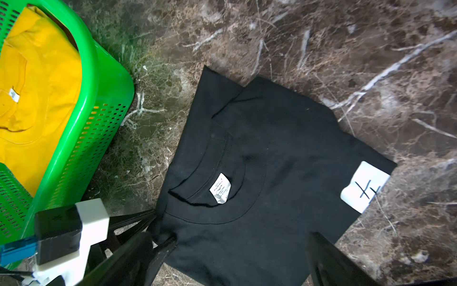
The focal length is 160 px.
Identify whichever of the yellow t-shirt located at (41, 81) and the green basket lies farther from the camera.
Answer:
The yellow t-shirt
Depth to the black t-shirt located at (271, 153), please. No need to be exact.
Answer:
20 centimetres
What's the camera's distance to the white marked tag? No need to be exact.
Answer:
18 centimetres
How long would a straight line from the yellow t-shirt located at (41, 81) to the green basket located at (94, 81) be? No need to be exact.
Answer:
16 centimetres
